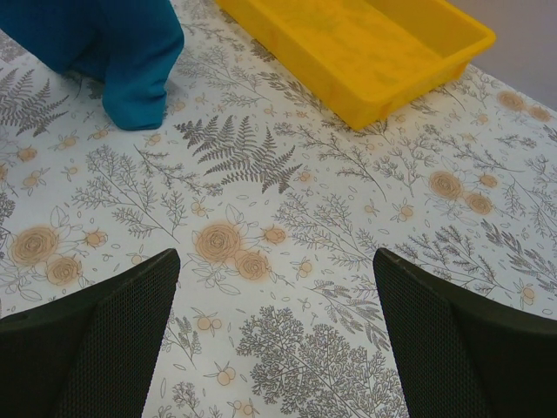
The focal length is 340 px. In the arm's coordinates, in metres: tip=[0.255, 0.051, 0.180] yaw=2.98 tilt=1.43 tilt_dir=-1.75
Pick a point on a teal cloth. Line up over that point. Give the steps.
Teal cloth: at (124, 43)
Where the gripper would land: (260, 339)
Gap right in the picture ≈ -0.151 m
Gap up in the picture ≈ 0.267 m
Picture right, in the arm's axes = (cos(yaw), sin(yaw)) = (cos(2.98), sin(2.98)) = (-0.987, 0.161)
Picture up, in the arm's axes = (-sin(yaw), cos(yaw)) = (-0.161, -0.987)
Move = gap right × picture right + gap up × picture up = -0.151 × (-0.987, 0.161) + 0.267 × (-0.161, -0.987) = (0.106, -0.288) m
New position = tip + move = (0.255, 0.051) + (0.106, -0.288) = (0.361, -0.237) m
Distance to move = √(0.106² + (-0.288)²) = 0.307 m
Lined up to begin with (within 0.02 m)? 0.307 ≥ 0.02, so no
